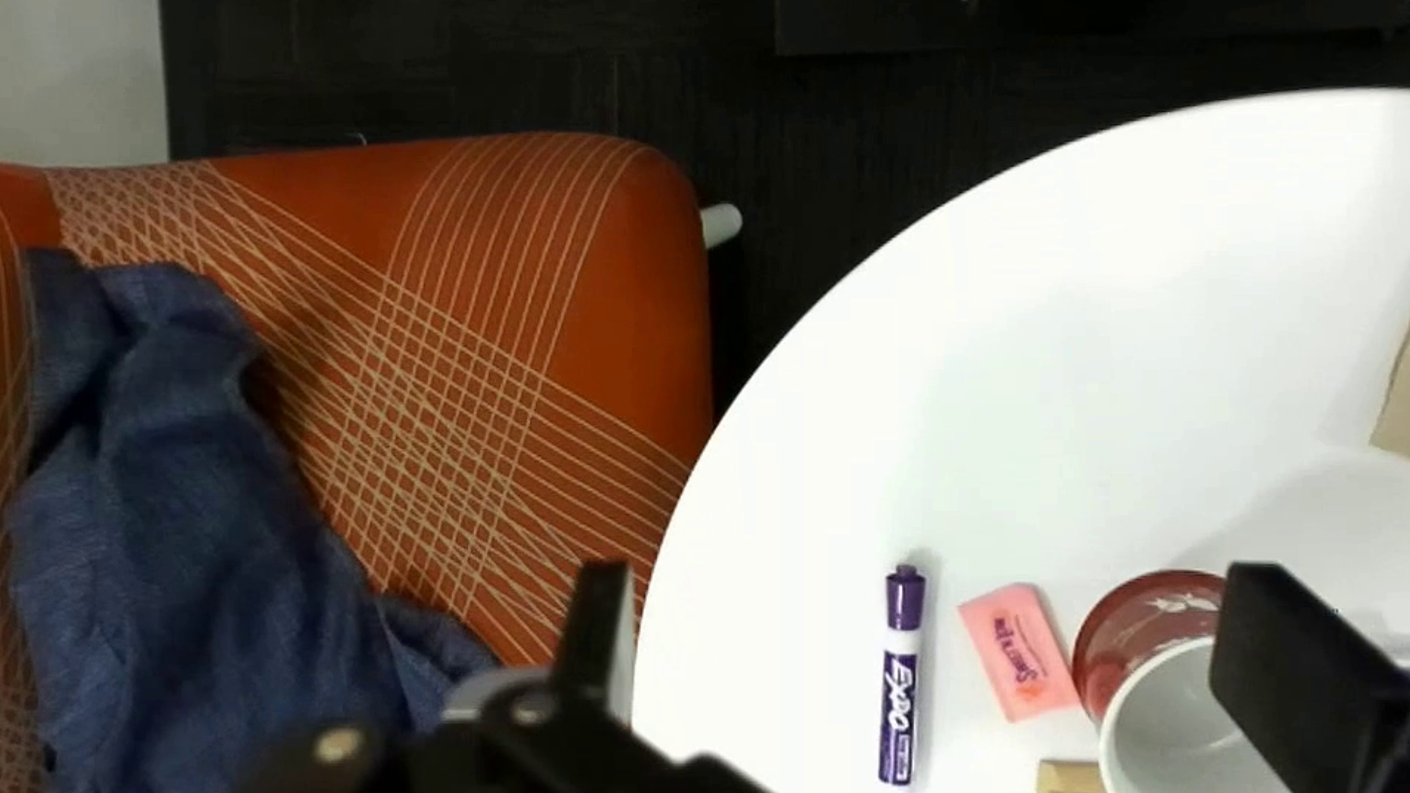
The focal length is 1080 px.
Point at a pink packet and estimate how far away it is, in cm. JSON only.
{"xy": [1016, 651], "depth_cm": 50.1}
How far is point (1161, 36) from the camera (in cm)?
104.9
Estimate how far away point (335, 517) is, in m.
0.826
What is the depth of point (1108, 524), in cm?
48.5
